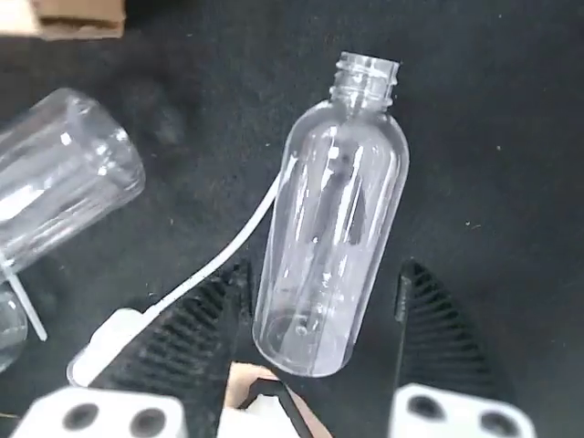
Prompt: Estimate the distance between the camera and point (x=410, y=115). (in inches)
Response: Estimated at 6.0 inches.

Prompt: How far does point (x=156, y=252) lie from the point of view of this shot? (in inches)
Response: Its depth is about 7.4 inches.

Prompt: Between point (x=15, y=293) and point (x=172, y=77), what's closest to the camera?
Response: I'd say point (x=172, y=77).

Prompt: Is it point (x=136, y=232) or point (x=303, y=98) that's closer to the camera?
Response: Point (x=303, y=98), I think.

Prompt: Checking: how far is point (x=177, y=284) from my camera right now? (in inches)
Response: It's about 7.7 inches away.

Prompt: Not the pixel distance, the real one: how far is point (x=177, y=284) from point (x=156, y=252)? (in inches)
Response: Around 0.7 inches.

